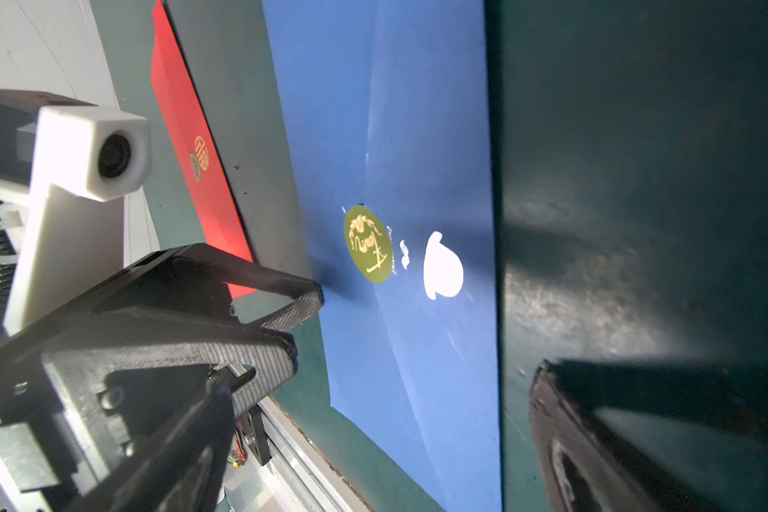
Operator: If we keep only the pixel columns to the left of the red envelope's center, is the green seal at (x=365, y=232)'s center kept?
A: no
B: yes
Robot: A
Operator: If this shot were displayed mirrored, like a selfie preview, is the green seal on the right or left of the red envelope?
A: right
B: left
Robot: B
